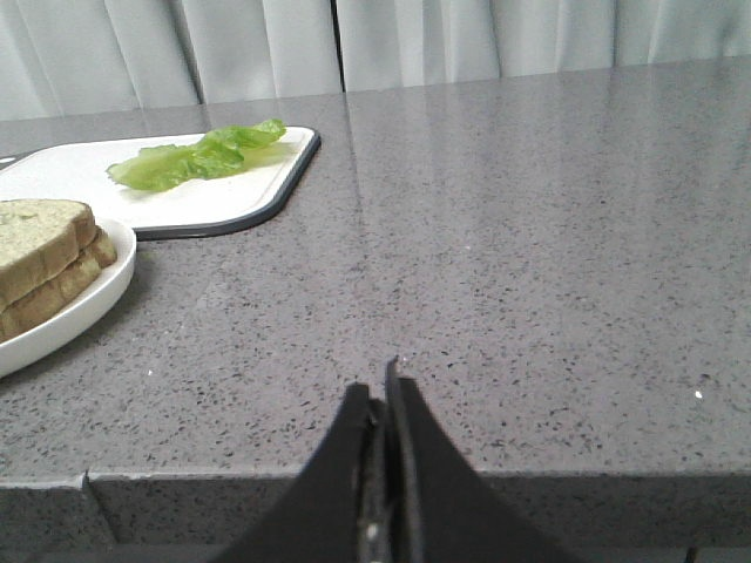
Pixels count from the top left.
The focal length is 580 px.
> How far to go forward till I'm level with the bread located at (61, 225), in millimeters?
around 212 mm
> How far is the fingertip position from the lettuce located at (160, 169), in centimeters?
around 40.7 cm
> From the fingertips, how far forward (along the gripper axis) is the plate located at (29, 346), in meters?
around 0.134 m
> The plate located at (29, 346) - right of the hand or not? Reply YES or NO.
NO
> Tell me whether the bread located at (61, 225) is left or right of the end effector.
left
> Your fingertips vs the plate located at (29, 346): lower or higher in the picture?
lower
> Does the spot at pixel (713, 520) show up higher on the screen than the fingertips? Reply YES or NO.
NO
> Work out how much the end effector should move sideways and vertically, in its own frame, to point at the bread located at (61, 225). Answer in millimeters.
left by 177 mm; down by 21 mm
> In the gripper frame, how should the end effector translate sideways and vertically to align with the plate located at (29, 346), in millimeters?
left by 158 mm; down by 54 mm
